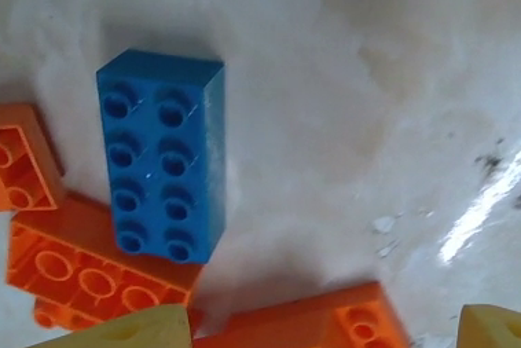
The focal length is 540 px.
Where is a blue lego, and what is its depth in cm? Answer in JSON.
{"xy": [162, 101], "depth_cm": 14.7}
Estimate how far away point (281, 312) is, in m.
0.198
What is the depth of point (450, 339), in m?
0.198
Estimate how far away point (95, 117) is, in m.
0.179
